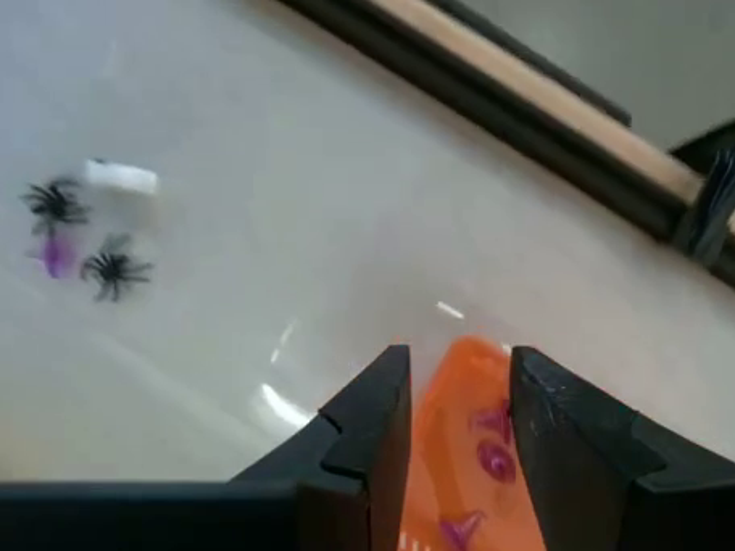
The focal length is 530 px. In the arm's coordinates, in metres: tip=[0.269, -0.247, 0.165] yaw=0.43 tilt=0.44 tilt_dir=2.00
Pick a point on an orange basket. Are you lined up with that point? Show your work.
Orange basket: pixel (469, 532)
Spot straight below the gripper: (442, 348)
Gap right in the image ≈ 0.013 m
Gap up in the image ≈ -0.093 m
Image right, in the arm's axes = (cos(yaw), sin(yaw)) = (cos(0.43), sin(0.43)) = (0.909, 0.417)
Image up, in the arm's axes = (-sin(yaw), cos(yaw)) = (-0.417, 0.909)
Move = gap right × image right + gap up × image up = 0.013 × (0.909, 0.417) + (-0.093) × (-0.417, 0.909) = (0.051, -0.079) m
Target = tip + move = (0.269, -0.247) + (0.051, -0.079) = (0.320, -0.326) m
Length of the move = √(0.051² + (-0.079)²) = 0.094 m
Lined up (within 0.02 m)? 0.094 ≥ 0.02, so no
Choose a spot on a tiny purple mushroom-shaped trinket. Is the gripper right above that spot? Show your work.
Tiny purple mushroom-shaped trinket: pixel (492, 453)
Spot straight below the gripper: (442, 348)
Gap right in the image ≈ 0.026 m
Gap up in the image ≈ -0.054 m
Image right, in the arm's axes = (cos(yaw), sin(yaw)) = (cos(0.43), sin(0.43)) = (0.909, 0.417)
Image up, in the arm's axes = (-sin(yaw), cos(yaw)) = (-0.417, 0.909)
Move = gap right × image right + gap up × image up = 0.026 × (0.909, 0.417) + (-0.054) × (-0.417, 0.909) = (0.046, -0.038) m
Target = tip + move = (0.269, -0.247) + (0.046, -0.038) = (0.315, -0.285) m
Length of the move = √(0.046² + (-0.038)²) = 0.060 m
Lined up (within 0.02 m)? 0.060 ≥ 0.02, so no
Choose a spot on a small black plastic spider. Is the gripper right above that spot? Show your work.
Small black plastic spider: pixel (55, 207)
Spot straight below the gripper: (442, 348)
Gap right in the image ≈ -0.196 m
Gap up in the image ≈ 0.071 m
Image right, in the arm's axes = (cos(yaw), sin(yaw)) = (cos(0.43), sin(0.43)) = (0.909, 0.417)
Image up, in the arm's axes = (-sin(yaw), cos(yaw)) = (-0.417, 0.909)
Move = gap right × image right + gap up × image up = -0.196 × (0.909, 0.417) + 0.071 × (-0.417, 0.909) = (-0.208, -0.017) m
Target = tip + move = (0.269, -0.247) + (-0.208, -0.017) = (0.061, -0.264) m
Length of the move = √((-0.208)² + (-0.017)²) = 0.209 m
Lined up (within 0.02 m)? 0.209 ≥ 0.02, so no
